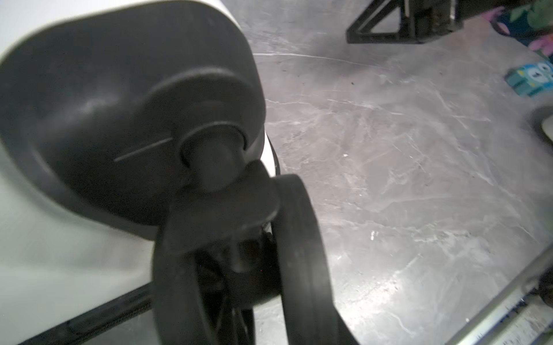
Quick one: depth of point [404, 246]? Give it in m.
about 0.252 meters
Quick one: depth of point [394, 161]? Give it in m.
about 0.296 meters
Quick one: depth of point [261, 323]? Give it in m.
about 0.069 meters
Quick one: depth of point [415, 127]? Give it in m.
about 0.317 meters
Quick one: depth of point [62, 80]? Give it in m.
about 0.050 meters
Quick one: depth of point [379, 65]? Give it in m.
about 0.367 meters
